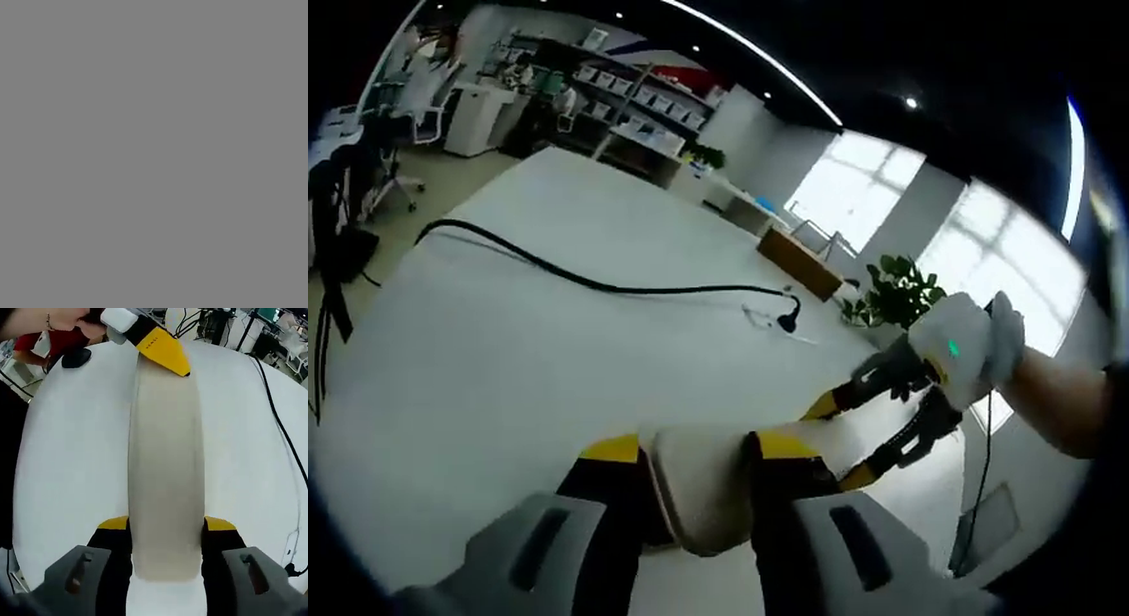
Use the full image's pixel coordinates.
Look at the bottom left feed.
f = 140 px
- depth of the long beige cutlery case at (165, 475)
I need it in mm.
- Approximately 102 mm
- does point (147, 400) sit closer to the lens than point (206, 509) does
- Yes
- Compare the white table at (73, 468) with point (244, 508): which one is closer to the camera?
- Point (244, 508)
- Is the separation between point (253, 499) and the camera under 60 mm?
- No
- depth from camera for point (98, 386)
I need it in mm.
- Approximately 196 mm
- how far away is point (233, 466) from the camera in this shot
I need it in mm.
- Approximately 152 mm
- How far is point (208, 413) from me, looking through this camera, in mm?
- Approximately 173 mm
- What is the Euclidean distance between the white table at (73, 468) and the long beige cutlery case at (165, 475), in mm?
- Approximately 133 mm
